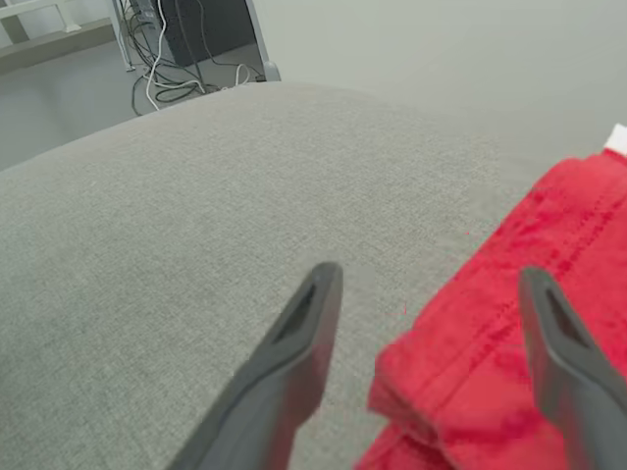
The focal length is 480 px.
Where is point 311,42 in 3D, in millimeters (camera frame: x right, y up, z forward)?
(2, 382, 1027)

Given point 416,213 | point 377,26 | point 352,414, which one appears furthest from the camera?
point 377,26

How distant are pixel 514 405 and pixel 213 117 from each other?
0.471 m

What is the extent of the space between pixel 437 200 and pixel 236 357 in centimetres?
14.4

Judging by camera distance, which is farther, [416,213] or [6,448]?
[416,213]

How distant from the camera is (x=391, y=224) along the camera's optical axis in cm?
26.1

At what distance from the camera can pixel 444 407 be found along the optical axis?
0.350ft

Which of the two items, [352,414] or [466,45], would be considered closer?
[352,414]

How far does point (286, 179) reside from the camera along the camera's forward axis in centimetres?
34.4

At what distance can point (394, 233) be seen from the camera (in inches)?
9.96

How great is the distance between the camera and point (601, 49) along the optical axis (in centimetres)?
55.9

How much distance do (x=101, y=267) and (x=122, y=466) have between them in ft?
0.465

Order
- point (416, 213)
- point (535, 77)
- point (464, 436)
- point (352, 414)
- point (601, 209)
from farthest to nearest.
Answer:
point (535, 77)
point (416, 213)
point (352, 414)
point (601, 209)
point (464, 436)

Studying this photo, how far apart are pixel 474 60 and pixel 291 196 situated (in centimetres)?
54.1

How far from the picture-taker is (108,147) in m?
0.496

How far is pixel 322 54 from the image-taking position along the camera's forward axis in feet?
3.344

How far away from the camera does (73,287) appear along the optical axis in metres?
0.281

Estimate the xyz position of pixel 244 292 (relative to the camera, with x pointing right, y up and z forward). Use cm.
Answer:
(-3.2, -2.8, 23.8)

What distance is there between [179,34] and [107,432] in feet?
5.370

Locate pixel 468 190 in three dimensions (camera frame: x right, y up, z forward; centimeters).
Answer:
(9.1, 2.8, 27.6)

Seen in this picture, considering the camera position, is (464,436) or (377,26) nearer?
(464,436)

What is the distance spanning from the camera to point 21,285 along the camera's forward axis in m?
0.300

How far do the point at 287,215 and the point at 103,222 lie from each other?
0.125 meters
